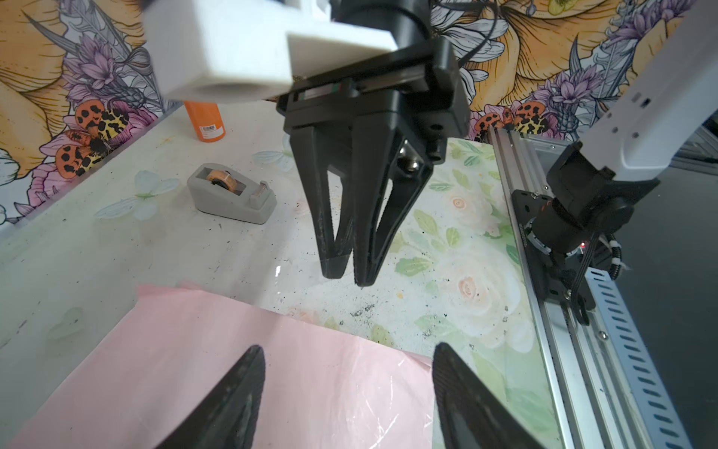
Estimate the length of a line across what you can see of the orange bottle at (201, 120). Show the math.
True size ≈ 5.2 cm
Edge pixels: (192, 124), (219, 113)
Size in the image = √((219 - 192)² + (124 - 113)²) = 29 px
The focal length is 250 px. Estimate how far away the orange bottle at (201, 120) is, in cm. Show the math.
Distance = focal length × true size / size in the image = 250 × 5.2 / 29 = 44.8 cm
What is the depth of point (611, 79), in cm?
49.3
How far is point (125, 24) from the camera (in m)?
0.471
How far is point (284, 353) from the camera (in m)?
0.208
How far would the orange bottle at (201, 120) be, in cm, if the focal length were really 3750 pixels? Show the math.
Distance = focal length × true size / size in the image = 3750 × 5.2 / 29 = 672.4 cm
